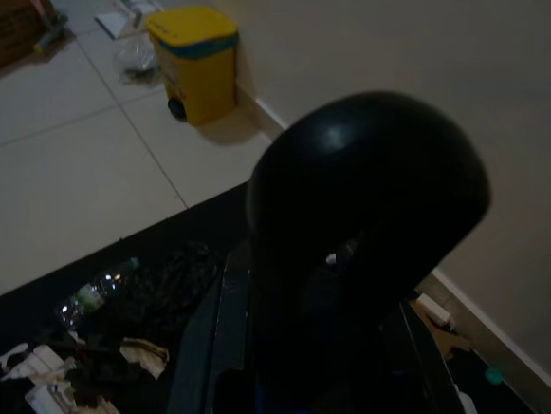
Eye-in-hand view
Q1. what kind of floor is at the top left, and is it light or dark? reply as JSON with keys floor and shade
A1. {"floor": "tile", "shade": "light"}

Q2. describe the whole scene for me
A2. A dim indoor view looks down past a large dark rounded shape in the foreground. Around it is a black surface with a clear plastic bottle, crumpled dark plastic and scraps of litter. Behind that are pale floor tiles, a plain wall and a yellow bin with a lid.

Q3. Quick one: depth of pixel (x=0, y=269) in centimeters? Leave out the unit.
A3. 87.4

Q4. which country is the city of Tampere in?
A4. Finland

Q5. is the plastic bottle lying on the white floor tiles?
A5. No, it's on the black surface.

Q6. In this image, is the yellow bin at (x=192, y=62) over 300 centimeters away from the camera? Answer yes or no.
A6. No

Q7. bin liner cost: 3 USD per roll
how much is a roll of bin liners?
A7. A roll of bin liners costs 3 USD.

